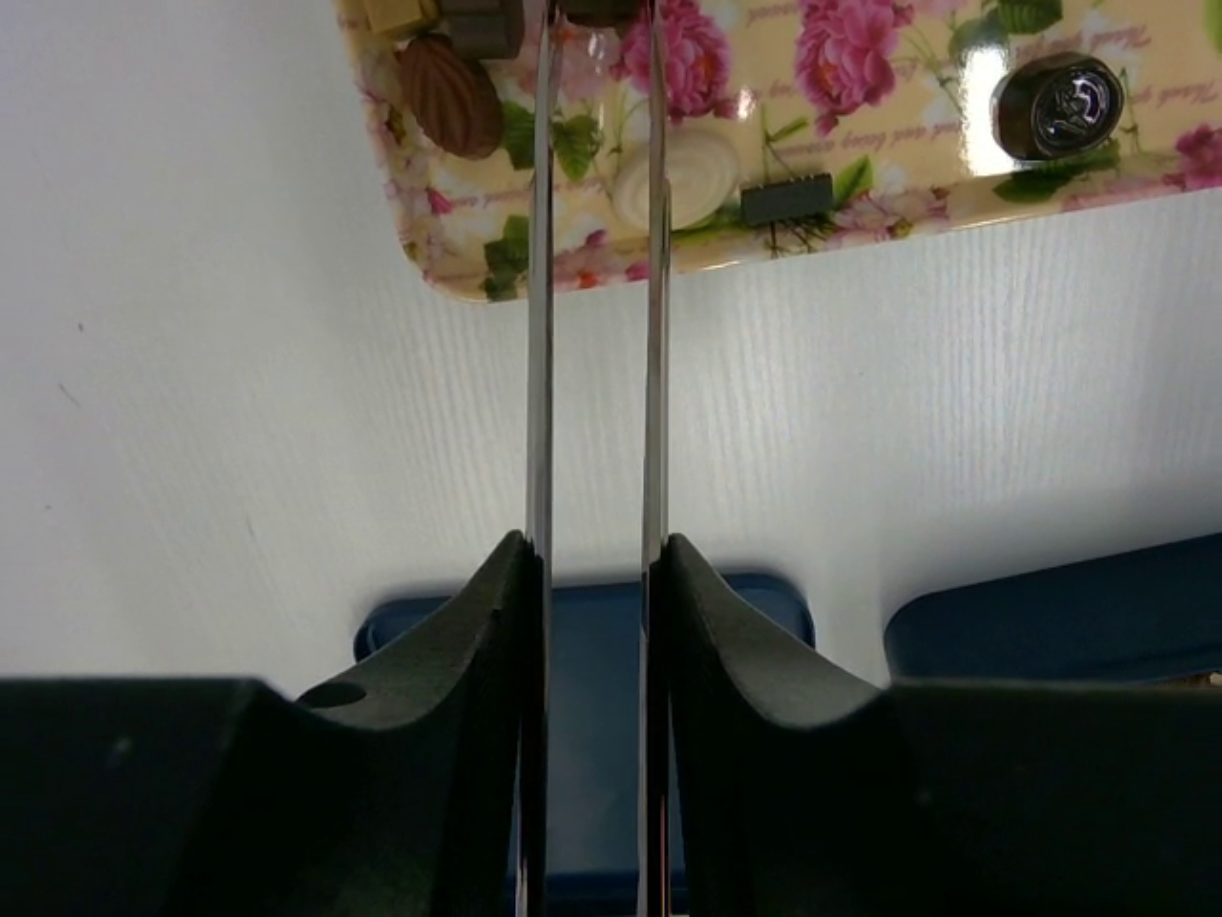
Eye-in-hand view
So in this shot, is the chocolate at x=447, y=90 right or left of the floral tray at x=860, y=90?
Left.
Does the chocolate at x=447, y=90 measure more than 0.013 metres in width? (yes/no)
Yes.
